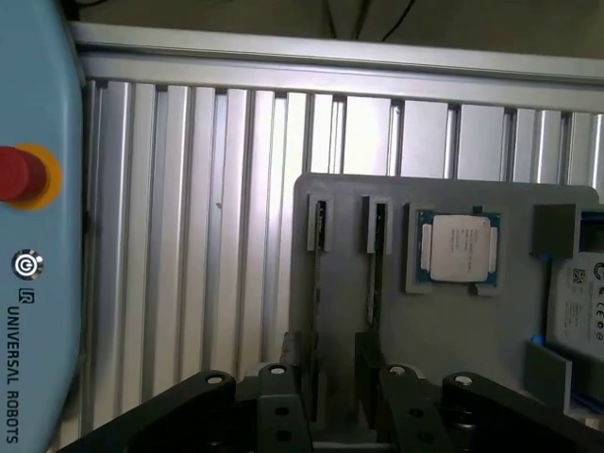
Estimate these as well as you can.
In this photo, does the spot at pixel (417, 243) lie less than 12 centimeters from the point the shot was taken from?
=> no
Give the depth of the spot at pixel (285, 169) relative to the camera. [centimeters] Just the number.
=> 25.4
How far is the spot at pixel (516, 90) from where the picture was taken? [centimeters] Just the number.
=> 25.7
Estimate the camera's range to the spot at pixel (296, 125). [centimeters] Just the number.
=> 25.4
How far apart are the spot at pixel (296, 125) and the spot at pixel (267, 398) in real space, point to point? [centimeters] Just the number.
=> 19.9
